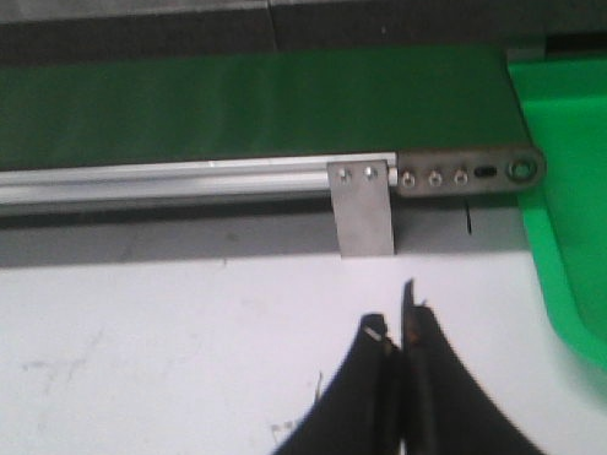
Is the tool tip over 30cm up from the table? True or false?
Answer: False
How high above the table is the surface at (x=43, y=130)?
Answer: Its height is 7.1cm.
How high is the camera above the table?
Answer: The camera is at 24.6cm.
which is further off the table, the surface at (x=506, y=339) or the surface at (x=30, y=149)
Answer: The surface at (x=30, y=149) is higher.
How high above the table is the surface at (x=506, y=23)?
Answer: It's 6.6cm up.
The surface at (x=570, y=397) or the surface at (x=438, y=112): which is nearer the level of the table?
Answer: It's the surface at (x=570, y=397).
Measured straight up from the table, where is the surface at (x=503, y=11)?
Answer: Its height is 7.6cm.
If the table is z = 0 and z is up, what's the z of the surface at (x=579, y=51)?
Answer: Its height is 3.4cm.
